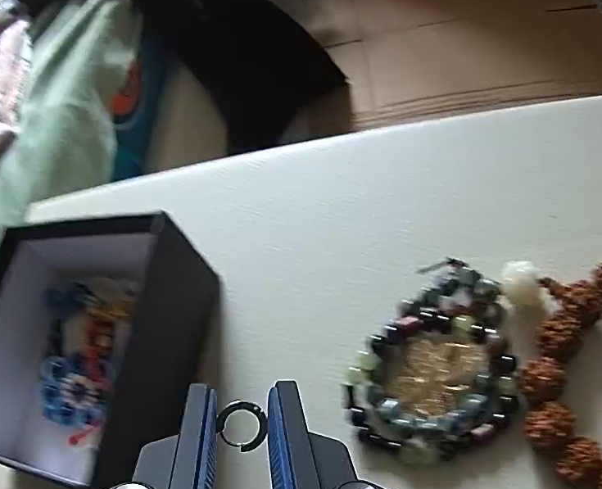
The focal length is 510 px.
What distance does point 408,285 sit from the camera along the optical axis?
0.707 ft

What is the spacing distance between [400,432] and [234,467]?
2.78 inches

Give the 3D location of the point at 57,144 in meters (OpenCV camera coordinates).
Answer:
(-0.208, -0.089, 0.396)

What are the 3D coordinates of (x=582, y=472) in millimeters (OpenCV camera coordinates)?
(99, 75, 141)

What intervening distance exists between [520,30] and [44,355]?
1025 millimetres

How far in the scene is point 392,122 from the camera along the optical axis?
0.871 m

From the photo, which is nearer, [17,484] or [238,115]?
[17,484]

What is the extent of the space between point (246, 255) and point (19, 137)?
29.0cm

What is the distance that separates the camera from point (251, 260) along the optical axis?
0.247 metres

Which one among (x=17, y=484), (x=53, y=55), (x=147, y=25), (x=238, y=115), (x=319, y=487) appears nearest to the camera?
(x=319, y=487)

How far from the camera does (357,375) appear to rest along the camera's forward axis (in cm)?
19.2

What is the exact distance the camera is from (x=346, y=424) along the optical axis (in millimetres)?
191

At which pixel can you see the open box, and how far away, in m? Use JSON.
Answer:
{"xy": [177, 298], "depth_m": 0.205}

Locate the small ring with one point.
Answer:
[241,423]

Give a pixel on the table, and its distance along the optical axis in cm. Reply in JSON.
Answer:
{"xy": [516, 198], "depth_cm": 22.0}

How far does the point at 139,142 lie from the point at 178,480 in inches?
21.78

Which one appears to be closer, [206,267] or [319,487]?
[319,487]

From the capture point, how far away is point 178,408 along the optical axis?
203 millimetres

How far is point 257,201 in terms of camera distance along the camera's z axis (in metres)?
0.265

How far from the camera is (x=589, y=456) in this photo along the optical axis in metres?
0.142
